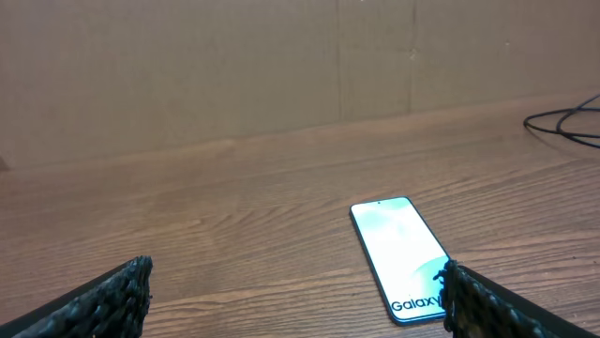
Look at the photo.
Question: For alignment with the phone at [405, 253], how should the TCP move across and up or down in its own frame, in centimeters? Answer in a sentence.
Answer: To center the phone at [405, 253] on the tool axis, the gripper moves 10.5 cm right and 13.6 cm down.

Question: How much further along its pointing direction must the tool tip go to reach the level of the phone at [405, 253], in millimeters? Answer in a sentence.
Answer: In the pointing direction, the distance still to close between the jaws and the phone at [405, 253] is 166 mm.

